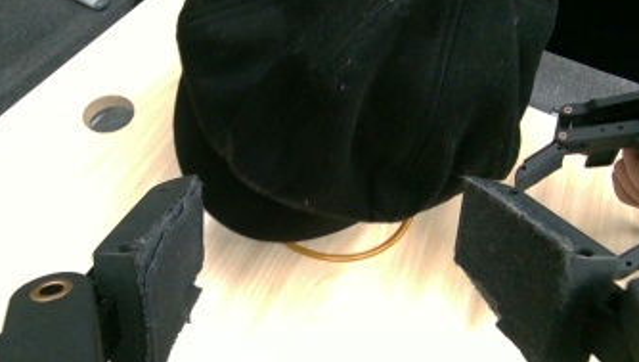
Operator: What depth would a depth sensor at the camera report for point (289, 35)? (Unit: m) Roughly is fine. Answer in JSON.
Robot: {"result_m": 0.18}
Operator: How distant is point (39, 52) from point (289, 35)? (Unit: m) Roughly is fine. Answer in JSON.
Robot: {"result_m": 1.42}
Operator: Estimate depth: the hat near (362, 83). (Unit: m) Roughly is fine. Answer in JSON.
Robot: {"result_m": 0.18}
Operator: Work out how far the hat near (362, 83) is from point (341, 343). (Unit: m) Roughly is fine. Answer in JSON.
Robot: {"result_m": 0.22}
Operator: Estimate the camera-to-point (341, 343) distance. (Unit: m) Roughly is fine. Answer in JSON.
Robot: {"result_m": 0.32}
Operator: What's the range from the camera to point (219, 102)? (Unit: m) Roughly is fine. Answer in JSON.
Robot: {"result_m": 0.20}
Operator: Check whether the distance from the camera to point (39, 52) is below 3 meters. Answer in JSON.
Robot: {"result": true}
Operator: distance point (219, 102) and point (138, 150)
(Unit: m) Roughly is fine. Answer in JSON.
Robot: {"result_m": 0.23}
